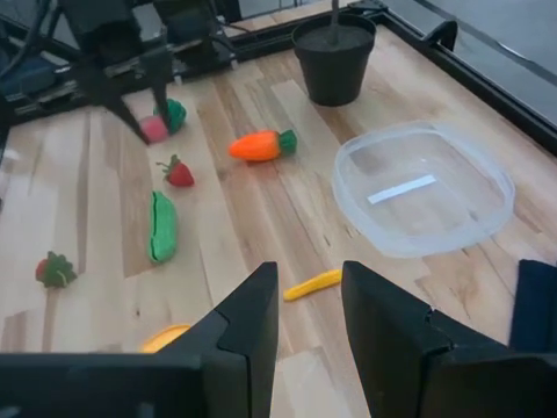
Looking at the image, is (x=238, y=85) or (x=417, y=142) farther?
(x=238, y=85)

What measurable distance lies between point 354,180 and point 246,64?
0.372 metres

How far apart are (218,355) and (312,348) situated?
311mm

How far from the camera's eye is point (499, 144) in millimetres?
493

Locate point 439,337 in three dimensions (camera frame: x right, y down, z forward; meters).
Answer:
(0.027, 0.022, 0.063)

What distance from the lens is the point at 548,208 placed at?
1.374 ft

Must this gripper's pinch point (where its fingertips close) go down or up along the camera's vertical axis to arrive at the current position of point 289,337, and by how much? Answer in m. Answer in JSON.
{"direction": "down", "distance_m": 0.102}

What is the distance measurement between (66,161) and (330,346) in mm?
480

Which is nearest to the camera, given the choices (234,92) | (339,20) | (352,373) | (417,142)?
(352,373)

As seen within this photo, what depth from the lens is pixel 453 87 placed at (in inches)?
23.05

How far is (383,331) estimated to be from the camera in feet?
0.243

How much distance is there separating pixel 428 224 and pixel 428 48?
38.3cm

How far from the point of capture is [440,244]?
15.74 inches

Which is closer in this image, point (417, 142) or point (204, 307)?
point (204, 307)

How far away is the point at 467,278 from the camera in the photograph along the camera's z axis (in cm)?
37.5

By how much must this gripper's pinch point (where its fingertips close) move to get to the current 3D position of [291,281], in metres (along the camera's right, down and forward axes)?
(0.004, 0.057, 0.286)

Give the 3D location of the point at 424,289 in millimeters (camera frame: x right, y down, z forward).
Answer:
(144, 80, 372)

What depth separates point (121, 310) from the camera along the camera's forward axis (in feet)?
1.290

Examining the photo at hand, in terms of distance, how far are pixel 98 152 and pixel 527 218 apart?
1.921 ft

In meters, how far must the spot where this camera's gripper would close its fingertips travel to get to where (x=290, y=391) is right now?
0.255

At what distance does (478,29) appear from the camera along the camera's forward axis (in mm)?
2455

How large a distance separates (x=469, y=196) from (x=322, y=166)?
0.181m

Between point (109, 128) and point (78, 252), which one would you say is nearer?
point (78, 252)

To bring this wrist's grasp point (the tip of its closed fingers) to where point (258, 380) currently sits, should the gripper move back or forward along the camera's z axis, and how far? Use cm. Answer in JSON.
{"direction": "back", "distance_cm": 4.2}

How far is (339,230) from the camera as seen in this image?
17.00 inches

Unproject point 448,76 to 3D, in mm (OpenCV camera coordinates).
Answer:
(274, -214, 608)

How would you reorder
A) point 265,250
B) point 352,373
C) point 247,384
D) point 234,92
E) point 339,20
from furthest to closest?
point 234,92
point 339,20
point 265,250
point 352,373
point 247,384
